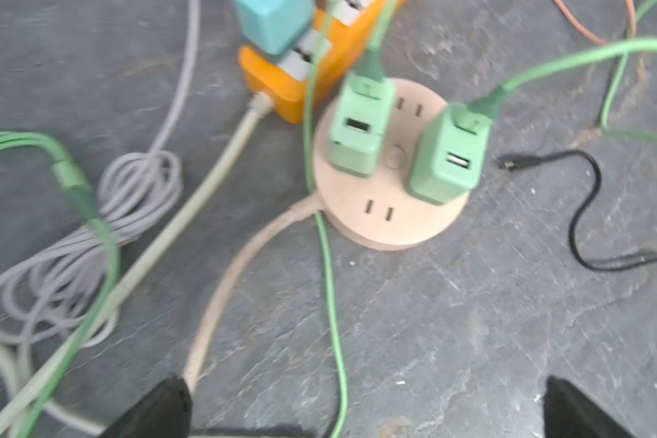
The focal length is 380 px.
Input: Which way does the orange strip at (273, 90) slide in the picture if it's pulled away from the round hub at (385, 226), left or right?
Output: left
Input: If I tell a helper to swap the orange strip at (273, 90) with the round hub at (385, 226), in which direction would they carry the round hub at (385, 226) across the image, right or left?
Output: left
